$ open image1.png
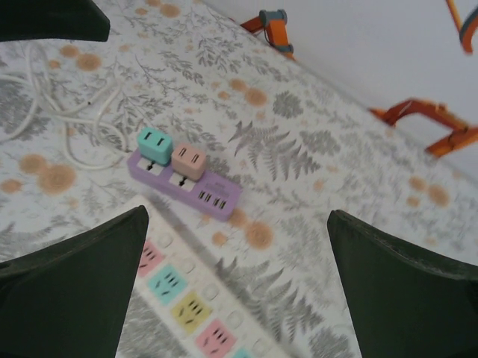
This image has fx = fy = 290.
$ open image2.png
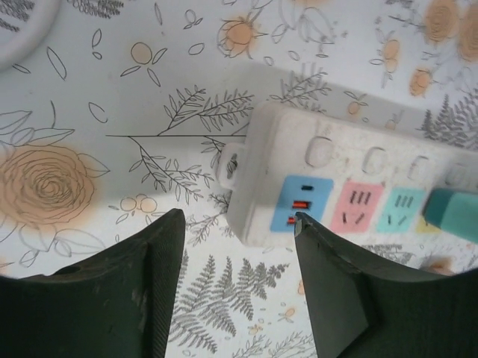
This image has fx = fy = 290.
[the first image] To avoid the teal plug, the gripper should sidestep right.
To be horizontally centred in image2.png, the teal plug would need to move left.
